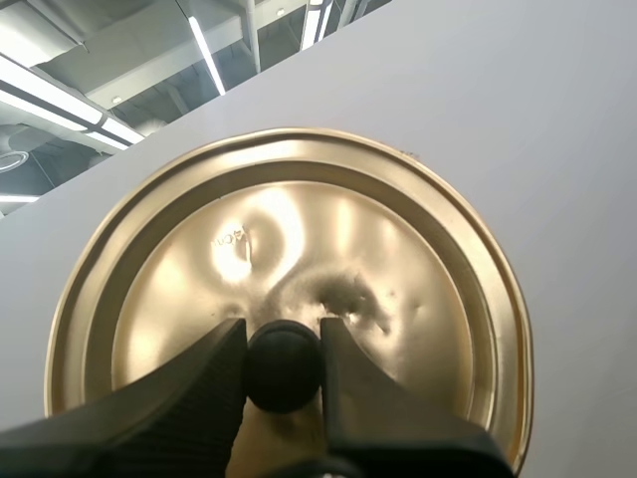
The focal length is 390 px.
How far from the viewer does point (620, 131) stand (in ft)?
1.424

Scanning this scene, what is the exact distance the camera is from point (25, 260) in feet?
1.129

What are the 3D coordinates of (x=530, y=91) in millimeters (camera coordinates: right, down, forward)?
(229, -164, 428)

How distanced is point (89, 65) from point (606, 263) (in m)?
1.908

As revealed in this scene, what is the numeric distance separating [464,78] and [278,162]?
1.181 feet

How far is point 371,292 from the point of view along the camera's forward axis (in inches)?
5.56

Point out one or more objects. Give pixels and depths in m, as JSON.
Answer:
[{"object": "gold lid", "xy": [299, 219], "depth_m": 0.145}]

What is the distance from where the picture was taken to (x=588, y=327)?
0.435 metres

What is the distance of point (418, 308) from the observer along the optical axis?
0.465 ft

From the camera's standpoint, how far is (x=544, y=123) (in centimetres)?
42.6

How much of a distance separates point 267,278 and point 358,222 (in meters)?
0.040

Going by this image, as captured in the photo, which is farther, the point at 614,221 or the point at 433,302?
the point at 614,221

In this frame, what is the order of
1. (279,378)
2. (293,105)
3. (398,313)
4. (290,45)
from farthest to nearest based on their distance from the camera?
1. (290,45)
2. (293,105)
3. (398,313)
4. (279,378)

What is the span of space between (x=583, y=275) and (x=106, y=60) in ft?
6.112

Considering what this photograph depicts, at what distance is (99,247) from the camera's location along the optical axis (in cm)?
13.8

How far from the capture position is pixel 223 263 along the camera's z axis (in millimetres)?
142

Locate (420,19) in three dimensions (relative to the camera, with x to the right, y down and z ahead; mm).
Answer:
(105, -241, 423)

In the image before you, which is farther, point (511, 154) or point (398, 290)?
point (511, 154)
